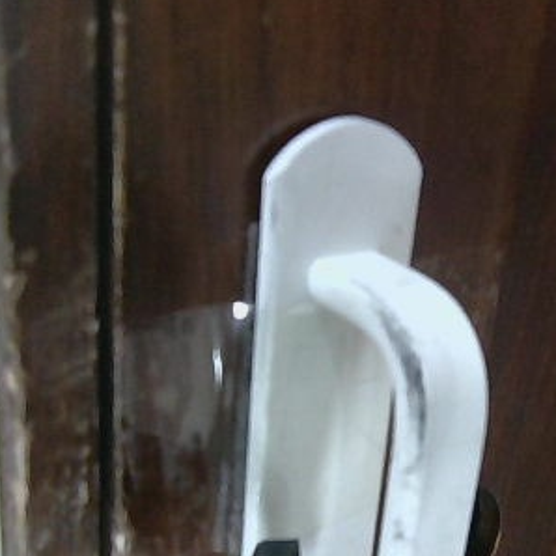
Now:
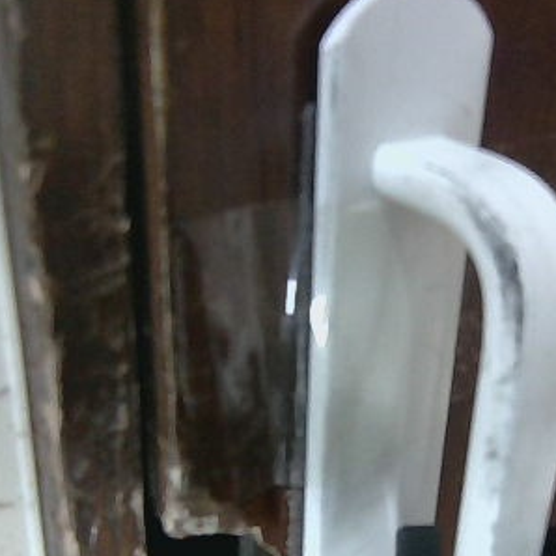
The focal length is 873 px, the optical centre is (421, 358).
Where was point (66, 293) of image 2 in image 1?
[37, 384]
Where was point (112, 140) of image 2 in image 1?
[85, 256]
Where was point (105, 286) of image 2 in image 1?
[73, 378]
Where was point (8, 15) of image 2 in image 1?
[0, 154]
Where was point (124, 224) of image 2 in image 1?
[93, 326]
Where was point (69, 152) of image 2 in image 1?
[47, 265]
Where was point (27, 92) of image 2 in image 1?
[13, 216]
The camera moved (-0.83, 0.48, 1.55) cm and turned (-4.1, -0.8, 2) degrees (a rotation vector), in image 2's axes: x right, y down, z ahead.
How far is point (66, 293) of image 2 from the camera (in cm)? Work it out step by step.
Match in image 1: (37, 384)
Lens distortion: small
With the camera's turn undone = (37, 384) rotated by (4.1, 0.8, -2) degrees = (52, 335)
Shift in y = 335 - 293 = 42 px
Pixels from centre = 335 - 358 = -23 px
Depth = (focal length · move down - pixels from centre · move ahead) / shift = (873 · 0.48 - (-23) · 1.55) / 42 = (419.04 - (-35.65)) / 42 = 454.69 / 42 = 10.8 cm
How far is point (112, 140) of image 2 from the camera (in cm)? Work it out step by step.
Match in image 1: (85, 256)
Lens distortion: small
With the camera's turn undone = (85, 256) rotated by (4.1, 0.8, -2) degrees = (91, 204)
Shift in y = 204 - 140 = 64 px
Pixels from centre = 204 - 358 = -154 px
Depth = (focal length · move down - pixels from centre · move ahead) / shift = (873 · 0.48 - (-154) · 1.55) / 64 = (419.04 - (-238.7)) / 64 = 657.74 / 64 = 10.3 cm
